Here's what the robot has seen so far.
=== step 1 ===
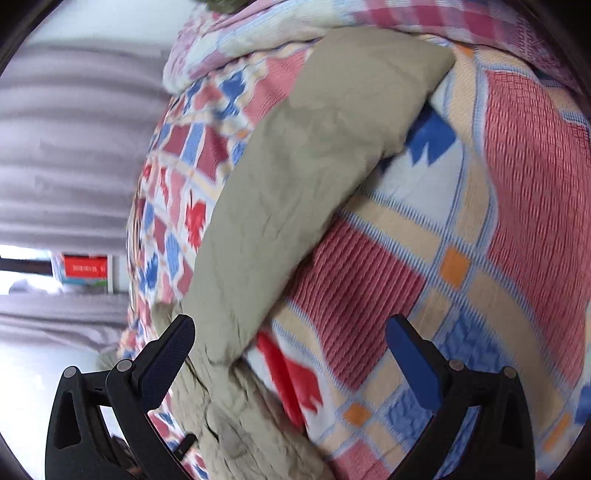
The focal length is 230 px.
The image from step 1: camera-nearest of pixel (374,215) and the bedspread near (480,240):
the bedspread near (480,240)
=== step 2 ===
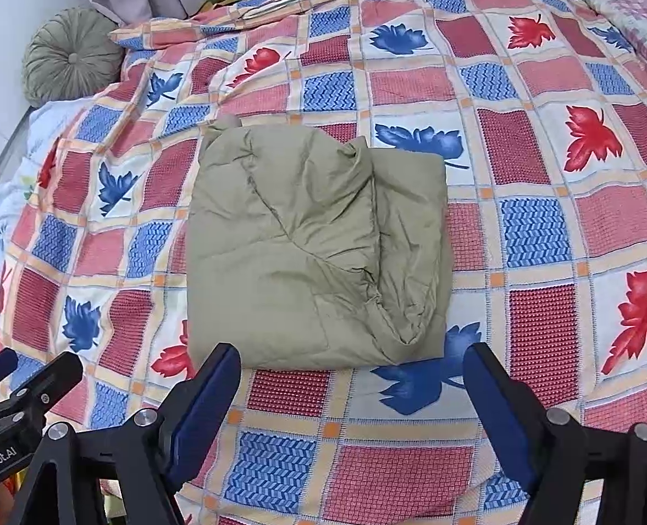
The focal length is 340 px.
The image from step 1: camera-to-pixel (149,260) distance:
66.2 cm
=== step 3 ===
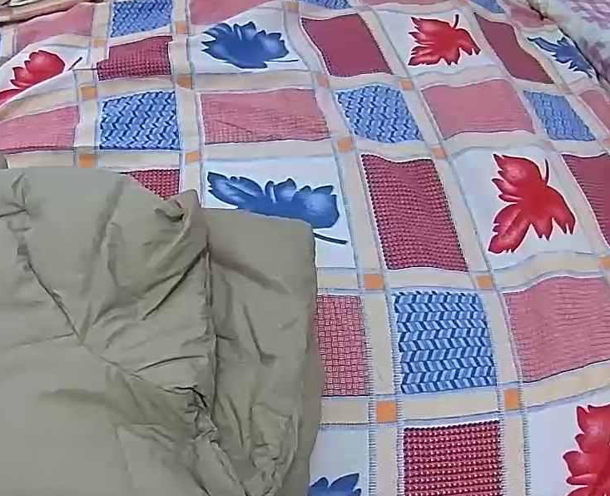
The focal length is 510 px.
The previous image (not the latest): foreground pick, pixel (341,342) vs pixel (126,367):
pixel (341,342)
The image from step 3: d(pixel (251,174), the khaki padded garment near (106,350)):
30.7 cm
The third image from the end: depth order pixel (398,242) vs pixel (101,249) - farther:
pixel (101,249)
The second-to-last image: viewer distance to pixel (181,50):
71.2 cm
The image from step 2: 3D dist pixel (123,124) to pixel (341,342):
70.4 cm
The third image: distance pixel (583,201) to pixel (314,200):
34.4 cm
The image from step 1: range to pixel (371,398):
13.1 cm
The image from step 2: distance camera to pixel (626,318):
29.1 cm
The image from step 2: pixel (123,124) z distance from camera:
63.7 cm
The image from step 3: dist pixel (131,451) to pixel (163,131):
42.2 cm
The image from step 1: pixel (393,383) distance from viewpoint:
12.1 cm
